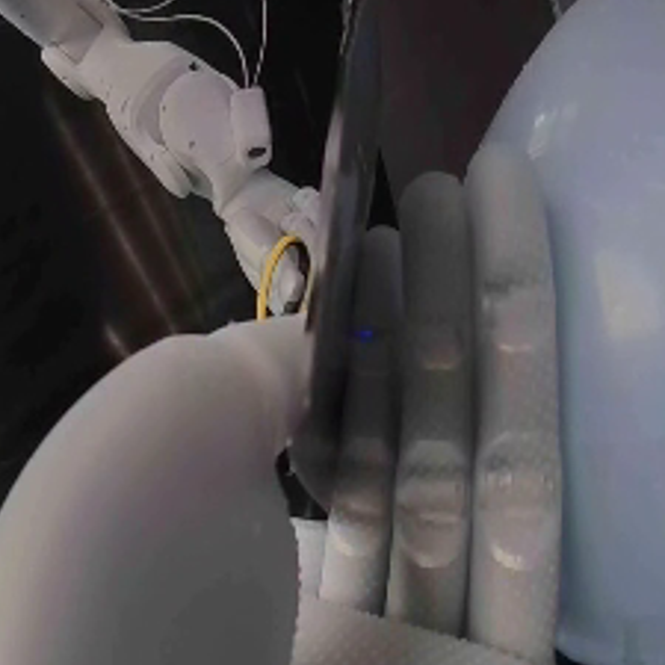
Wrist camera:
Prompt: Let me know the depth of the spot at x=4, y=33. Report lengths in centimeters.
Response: about 88.8 centimetres

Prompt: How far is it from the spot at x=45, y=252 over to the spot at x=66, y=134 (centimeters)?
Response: about 30.1 centimetres

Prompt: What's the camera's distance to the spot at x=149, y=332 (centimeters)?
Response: about 110.5 centimetres

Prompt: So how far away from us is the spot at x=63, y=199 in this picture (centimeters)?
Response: about 101.5 centimetres

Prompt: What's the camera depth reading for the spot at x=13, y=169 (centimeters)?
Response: about 95.1 centimetres

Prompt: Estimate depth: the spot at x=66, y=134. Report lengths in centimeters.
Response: about 99.7 centimetres

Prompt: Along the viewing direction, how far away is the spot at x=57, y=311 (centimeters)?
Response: about 103.7 centimetres

